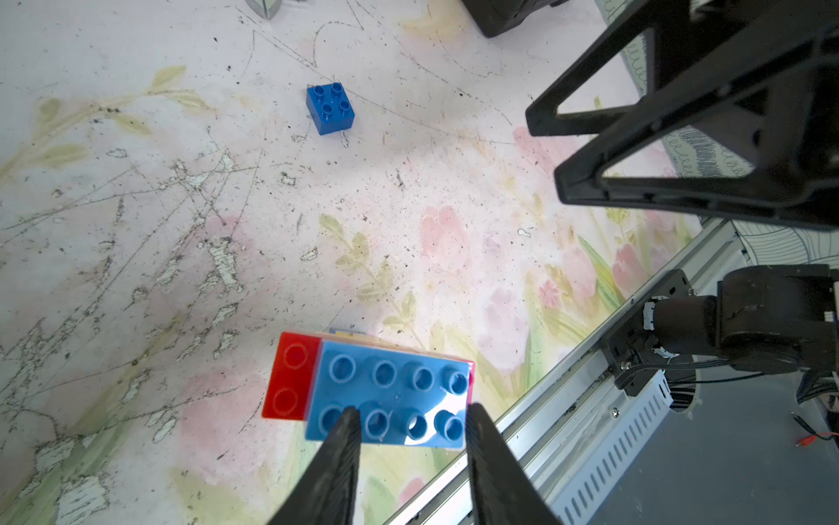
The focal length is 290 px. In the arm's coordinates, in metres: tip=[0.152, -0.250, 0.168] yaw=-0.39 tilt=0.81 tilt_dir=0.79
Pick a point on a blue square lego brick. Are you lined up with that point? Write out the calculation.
Blue square lego brick: pixel (406, 390)
Spot straight below the gripper: (398, 411)
Offset right in the image ≈ 0.003 m
Offset up in the image ≈ 0.007 m
Image right, in the arm's axes = (cos(yaw), sin(yaw)) = (cos(-0.39), sin(-0.39)) = (0.925, -0.380)
Image up, in the arm's axes = (-sin(yaw), cos(yaw)) = (0.380, 0.925)
Move = offset right * image right + offset up * image up = 0.003 * (0.925, -0.380) + 0.007 * (0.380, 0.925) = (0.005, 0.005) m
New position = tip + move = (0.152, -0.250) + (0.005, 0.005) = (0.157, -0.245) m
Distance to move = sqrt(0.005^2 + 0.005^2) = 0.007 m
Lined up (within 0.02 m)? 0.007 < 0.02, so yes
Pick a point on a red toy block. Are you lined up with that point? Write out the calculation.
Red toy block: pixel (286, 398)
Spot straight below the gripper: (398, 411)
Offset right in the image ≈ -0.039 m
Offset up in the image ≈ 0.002 m
Image right, in the arm's axes = (cos(yaw), sin(yaw)) = (cos(-0.39), sin(-0.39)) = (0.925, -0.380)
Image up, in the arm's axes = (-sin(yaw), cos(yaw)) = (0.380, 0.925)
Move = offset right * image right + offset up * image up = -0.039 * (0.925, -0.380) + 0.002 * (0.380, 0.925) = (-0.035, 0.017) m
New position = tip + move = (0.152, -0.250) + (-0.035, 0.017) = (0.117, -0.233) m
Distance to move = sqrt((-0.035)^2 + 0.017^2) = 0.039 m
Lined up (within 0.02 m)? 0.039 >= 0.02, so no
